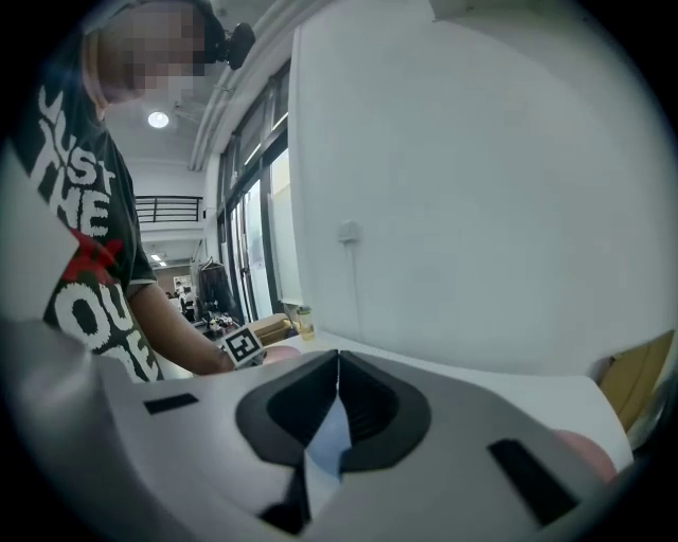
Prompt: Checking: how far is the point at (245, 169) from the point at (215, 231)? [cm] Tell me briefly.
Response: About 220.9 centimetres apart.

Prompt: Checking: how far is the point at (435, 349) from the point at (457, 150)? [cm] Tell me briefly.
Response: About 70.9 centimetres apart.

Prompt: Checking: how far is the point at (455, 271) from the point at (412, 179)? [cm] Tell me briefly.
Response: About 35.4 centimetres apart.

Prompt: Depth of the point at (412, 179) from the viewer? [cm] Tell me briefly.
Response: Somewhere near 50.1 centimetres.

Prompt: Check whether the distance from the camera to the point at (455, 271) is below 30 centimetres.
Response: No

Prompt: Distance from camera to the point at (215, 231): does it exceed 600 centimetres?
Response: No

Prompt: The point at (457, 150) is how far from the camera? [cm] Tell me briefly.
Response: Depth: 38.5 centimetres.

